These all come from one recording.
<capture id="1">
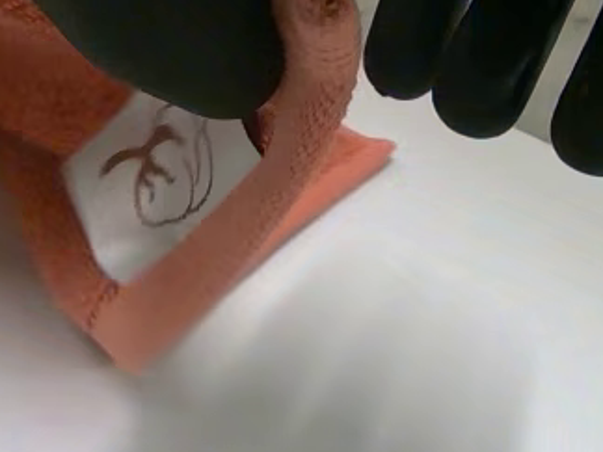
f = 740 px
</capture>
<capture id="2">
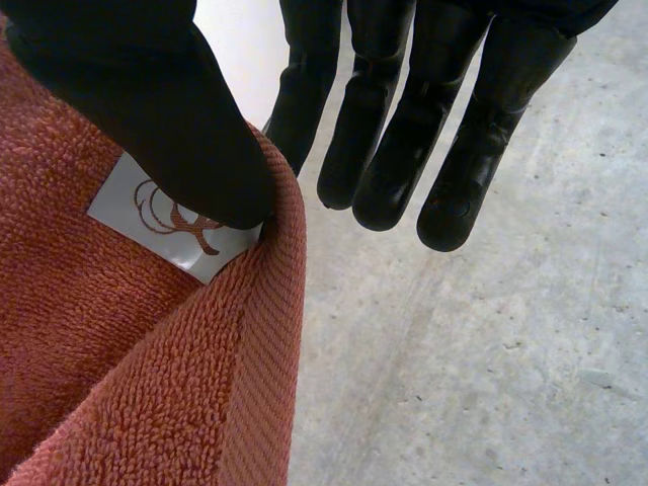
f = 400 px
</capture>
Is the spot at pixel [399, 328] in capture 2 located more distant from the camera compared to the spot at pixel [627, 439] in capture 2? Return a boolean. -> True
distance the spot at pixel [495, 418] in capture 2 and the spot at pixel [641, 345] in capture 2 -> Around 23.6 cm.
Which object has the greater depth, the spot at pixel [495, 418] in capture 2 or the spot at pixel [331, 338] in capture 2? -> The spot at pixel [331, 338] in capture 2 is further.
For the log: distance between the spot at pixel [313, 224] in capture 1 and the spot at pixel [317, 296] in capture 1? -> About 5.5 cm, straight-line.
